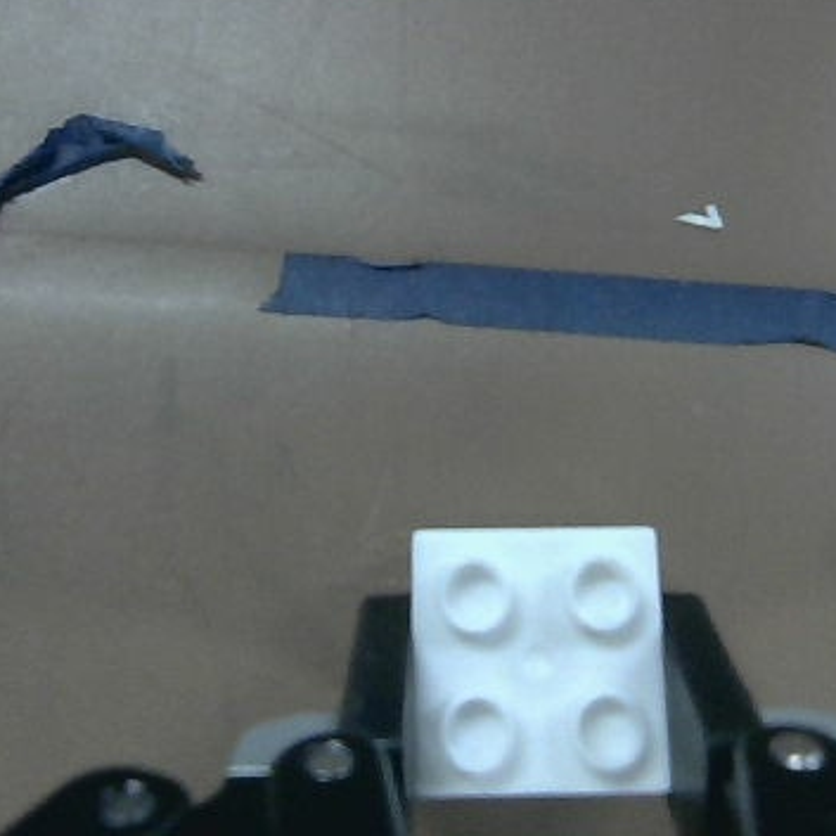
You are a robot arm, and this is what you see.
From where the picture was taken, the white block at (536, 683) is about 14.1 cm away.
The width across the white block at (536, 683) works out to 3.2 cm.
